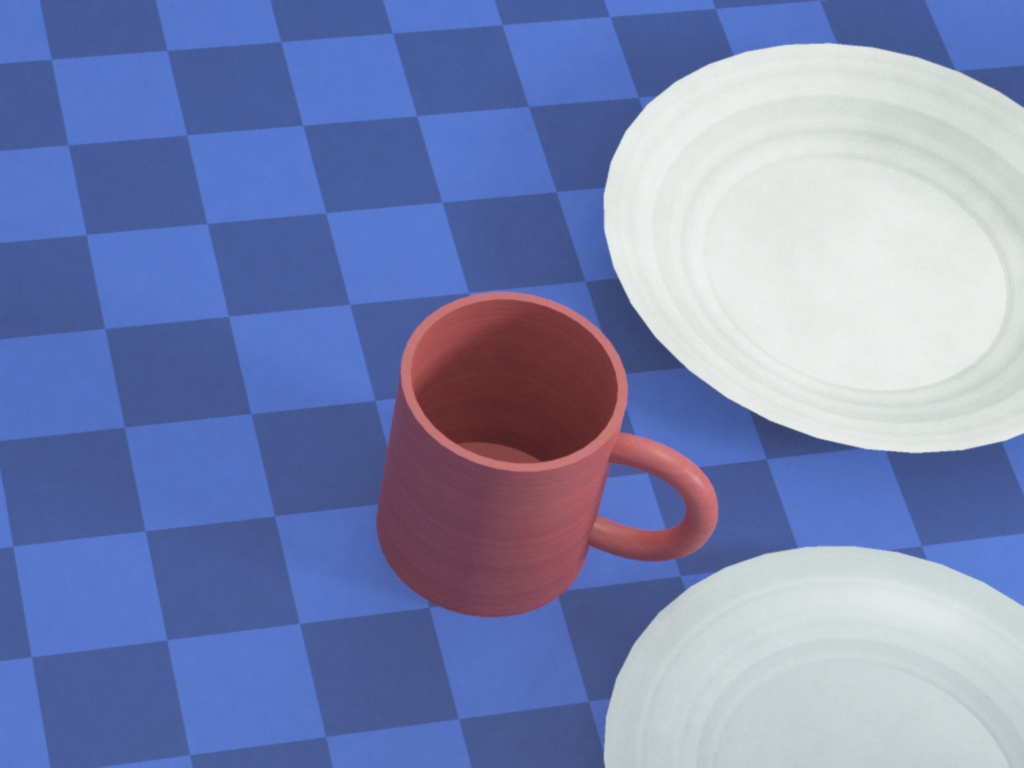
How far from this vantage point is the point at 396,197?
106.5 centimetres

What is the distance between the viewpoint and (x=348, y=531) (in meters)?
0.972

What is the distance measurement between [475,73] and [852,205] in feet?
0.480

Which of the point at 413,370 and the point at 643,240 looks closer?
the point at 413,370

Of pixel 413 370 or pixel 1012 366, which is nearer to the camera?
pixel 413 370

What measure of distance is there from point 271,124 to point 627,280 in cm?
14.8

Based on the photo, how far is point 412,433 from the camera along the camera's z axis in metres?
0.912

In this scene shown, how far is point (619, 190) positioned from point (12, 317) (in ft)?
0.700

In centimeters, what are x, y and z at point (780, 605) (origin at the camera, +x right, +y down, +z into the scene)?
(8.5, 7.0, 96.2)

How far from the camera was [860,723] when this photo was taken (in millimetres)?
947

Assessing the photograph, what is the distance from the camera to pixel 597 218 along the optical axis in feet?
3.514

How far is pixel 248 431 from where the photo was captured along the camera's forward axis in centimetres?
99.2

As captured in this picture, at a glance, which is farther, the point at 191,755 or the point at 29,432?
the point at 29,432

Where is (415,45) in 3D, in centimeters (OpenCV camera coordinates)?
(-3.6, -12.5, 111.3)

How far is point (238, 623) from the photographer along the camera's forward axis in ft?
3.100

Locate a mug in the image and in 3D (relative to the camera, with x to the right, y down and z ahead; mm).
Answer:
(516, 411), at (1, 9, 982)

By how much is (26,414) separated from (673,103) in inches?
10.29

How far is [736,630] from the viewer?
0.954 m
